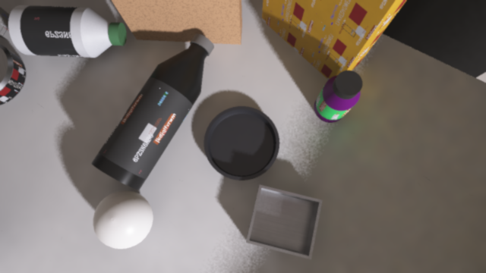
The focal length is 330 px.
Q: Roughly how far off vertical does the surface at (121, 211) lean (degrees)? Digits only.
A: 69
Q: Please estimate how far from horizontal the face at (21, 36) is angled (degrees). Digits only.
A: 43
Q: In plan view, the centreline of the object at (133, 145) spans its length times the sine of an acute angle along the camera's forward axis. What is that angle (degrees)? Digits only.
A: 60
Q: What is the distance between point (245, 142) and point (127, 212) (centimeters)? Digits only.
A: 17
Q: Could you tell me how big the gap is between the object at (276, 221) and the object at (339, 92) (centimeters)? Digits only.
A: 11
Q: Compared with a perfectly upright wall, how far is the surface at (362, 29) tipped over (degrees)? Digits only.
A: 0
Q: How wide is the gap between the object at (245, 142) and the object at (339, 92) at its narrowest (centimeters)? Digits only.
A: 6
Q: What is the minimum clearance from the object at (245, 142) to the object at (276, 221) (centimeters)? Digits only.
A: 1
